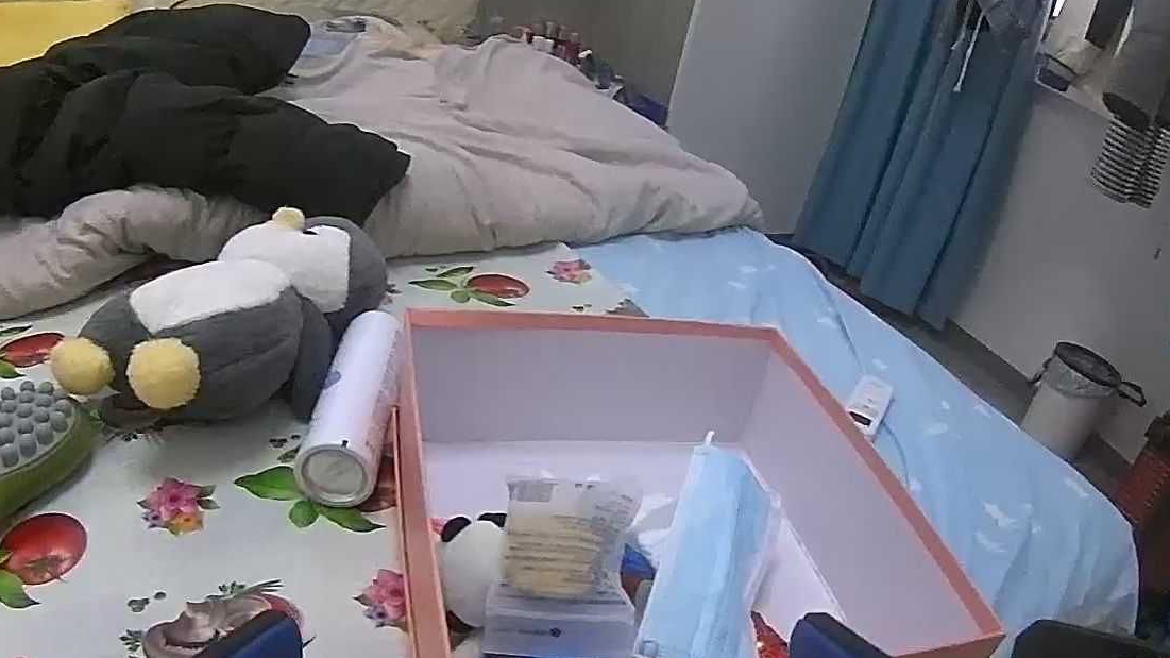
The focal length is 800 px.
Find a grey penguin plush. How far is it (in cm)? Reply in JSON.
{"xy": [204, 342], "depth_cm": 52.2}
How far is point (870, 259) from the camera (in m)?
2.378
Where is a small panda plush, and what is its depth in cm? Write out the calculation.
Location: (470, 543)
Opposite edges: (467, 625), (472, 520)
Size in the image = √((472 - 467)² + (625 - 520)²) = 105 px
True size ≈ 5.9 cm
Depth = focal length · true size / size in the image = 800 · 5.9 / 105 = 45.0 cm
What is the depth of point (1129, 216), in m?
1.760
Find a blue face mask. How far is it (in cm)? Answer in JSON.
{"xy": [717, 554], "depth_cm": 48.5}
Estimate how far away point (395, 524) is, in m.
0.563
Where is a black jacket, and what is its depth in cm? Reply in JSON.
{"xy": [156, 98], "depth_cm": 70.1}
